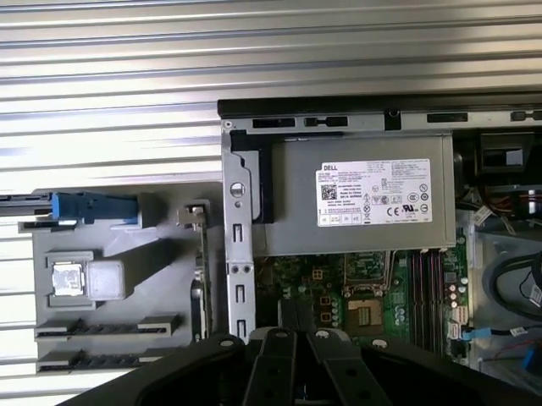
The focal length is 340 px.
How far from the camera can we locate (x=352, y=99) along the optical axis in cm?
21.2

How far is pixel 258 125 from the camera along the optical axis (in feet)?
0.70

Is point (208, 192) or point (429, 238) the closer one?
point (429, 238)

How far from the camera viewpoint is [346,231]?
0.734 ft

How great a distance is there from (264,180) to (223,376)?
12.9 cm

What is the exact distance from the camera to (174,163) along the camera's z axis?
0.38m

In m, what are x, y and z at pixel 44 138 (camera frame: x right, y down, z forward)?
(-0.259, -0.078, 0.377)

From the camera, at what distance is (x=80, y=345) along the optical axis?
1.215 ft

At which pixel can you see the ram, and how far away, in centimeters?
(108, 328), 36.4 centimeters

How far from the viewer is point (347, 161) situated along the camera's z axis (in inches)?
8.79

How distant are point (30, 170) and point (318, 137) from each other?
0.34 m

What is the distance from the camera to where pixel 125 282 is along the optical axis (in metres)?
0.24

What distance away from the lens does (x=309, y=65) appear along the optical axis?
1.238ft

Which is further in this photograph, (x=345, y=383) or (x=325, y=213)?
(x=325, y=213)

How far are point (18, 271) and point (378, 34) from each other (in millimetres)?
493

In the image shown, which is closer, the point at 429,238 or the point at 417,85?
the point at 429,238

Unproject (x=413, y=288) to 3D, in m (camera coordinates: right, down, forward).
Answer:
(0.155, 0.090, 0.364)

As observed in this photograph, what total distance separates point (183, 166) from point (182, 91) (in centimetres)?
8.4
